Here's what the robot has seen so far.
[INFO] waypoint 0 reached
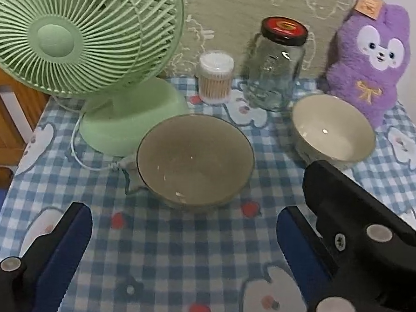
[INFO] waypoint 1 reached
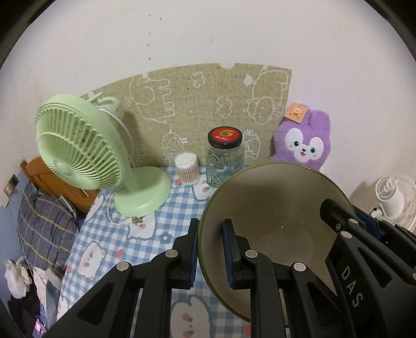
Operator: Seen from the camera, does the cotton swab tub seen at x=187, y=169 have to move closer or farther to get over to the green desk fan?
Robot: closer
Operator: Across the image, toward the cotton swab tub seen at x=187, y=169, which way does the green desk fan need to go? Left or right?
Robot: right
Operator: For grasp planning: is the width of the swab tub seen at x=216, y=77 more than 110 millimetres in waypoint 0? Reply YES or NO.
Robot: NO
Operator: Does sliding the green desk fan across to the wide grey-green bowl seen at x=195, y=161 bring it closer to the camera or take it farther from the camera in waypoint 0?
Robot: farther
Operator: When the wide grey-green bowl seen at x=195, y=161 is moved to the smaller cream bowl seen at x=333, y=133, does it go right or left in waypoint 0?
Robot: right
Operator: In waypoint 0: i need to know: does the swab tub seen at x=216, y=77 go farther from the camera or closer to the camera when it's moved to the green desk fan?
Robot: closer
